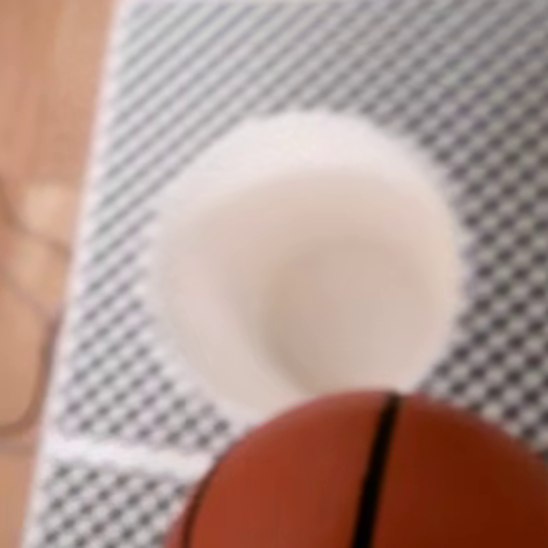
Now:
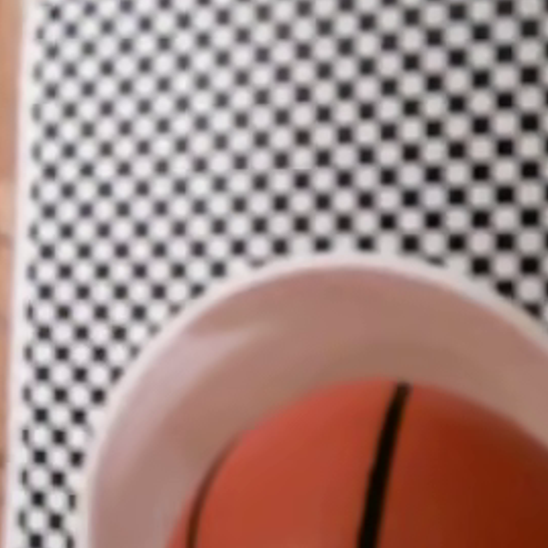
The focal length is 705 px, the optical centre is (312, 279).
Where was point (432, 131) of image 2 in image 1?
[412, 127]
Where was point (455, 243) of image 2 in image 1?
hidden
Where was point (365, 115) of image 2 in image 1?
[366, 112]
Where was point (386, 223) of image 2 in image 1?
hidden
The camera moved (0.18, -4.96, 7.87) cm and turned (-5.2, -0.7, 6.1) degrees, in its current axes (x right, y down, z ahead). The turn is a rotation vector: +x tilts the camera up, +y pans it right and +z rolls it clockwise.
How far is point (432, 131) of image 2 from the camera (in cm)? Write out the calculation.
Same point in image 1: (412, 127)
Lens distortion: small
Corrected for the turn = (412, 127) rotated by (5.2, 0.7, -6.1) degrees = (403, 48)
Parallax in y = 48 − 131 = -83 px
Pixels from centre = 48 − 279 = -231 px
Depth = (focal length × move down − pixels from centre × move ahead) ÷ parallax = (705 × (-4.96) − (-231) × 7.87) ÷ (-83) = (-3496.8 − (-1817.97)) ÷ (-83) = -1678.83 ÷ (-83) = 20.2 cm
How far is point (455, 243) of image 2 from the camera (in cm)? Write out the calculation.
Same point in image 1: hidden, so can't triangulate
Depth ≈ 20.0 cm
